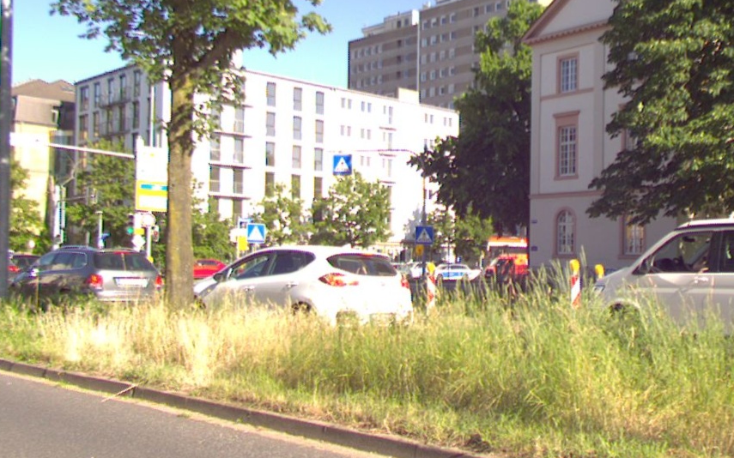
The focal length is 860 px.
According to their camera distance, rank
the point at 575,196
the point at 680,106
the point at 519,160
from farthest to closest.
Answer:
the point at 519,160 > the point at 575,196 > the point at 680,106

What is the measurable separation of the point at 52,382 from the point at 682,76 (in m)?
18.4

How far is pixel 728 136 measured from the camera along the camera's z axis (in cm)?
2186

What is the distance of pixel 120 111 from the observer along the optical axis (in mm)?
81710

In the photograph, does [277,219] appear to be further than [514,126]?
Yes

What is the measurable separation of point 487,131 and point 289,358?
38060 millimetres

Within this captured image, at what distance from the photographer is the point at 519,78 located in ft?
154

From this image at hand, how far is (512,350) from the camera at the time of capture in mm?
6901

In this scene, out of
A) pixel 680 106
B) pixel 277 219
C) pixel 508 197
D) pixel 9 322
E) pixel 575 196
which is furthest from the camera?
pixel 277 219

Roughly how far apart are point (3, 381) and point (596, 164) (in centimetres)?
3320

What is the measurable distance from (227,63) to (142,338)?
10.8 ft

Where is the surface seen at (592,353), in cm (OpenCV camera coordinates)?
(155, 83, 573)

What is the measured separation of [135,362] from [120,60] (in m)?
3.58

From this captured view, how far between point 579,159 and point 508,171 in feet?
18.1

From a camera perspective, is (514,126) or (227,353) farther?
(514,126)

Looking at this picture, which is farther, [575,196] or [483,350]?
[575,196]

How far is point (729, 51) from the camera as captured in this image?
904 inches

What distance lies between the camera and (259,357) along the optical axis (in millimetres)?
8497

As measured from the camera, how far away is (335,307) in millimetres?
9361

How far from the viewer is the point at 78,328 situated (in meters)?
11.5

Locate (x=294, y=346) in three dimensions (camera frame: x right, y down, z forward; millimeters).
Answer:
(-663, 1080, 8241)

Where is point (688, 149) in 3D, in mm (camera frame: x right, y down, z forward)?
(8566, -2056, 22044)

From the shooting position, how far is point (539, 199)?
1671 inches
